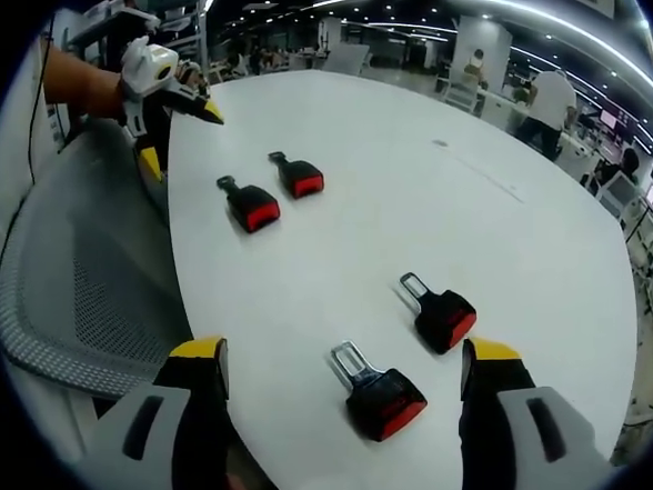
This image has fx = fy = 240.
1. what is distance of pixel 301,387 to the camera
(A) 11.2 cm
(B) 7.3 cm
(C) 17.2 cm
C
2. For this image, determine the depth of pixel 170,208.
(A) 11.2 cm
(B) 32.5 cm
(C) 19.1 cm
B
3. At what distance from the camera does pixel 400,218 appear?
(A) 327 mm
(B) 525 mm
A
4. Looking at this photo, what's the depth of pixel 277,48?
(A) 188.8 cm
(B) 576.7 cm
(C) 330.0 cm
C
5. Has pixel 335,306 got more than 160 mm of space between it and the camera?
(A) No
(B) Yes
B
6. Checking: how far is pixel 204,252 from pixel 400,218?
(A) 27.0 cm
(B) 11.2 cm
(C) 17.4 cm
A
